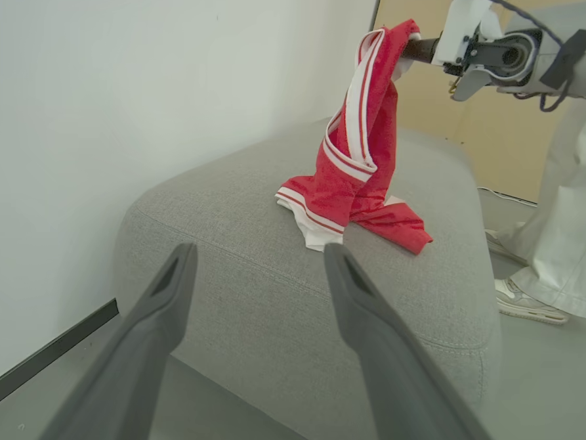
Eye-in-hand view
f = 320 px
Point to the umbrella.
The camera can't see the umbrella from here.
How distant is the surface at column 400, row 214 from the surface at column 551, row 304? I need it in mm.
Straight line: 703 millimeters.
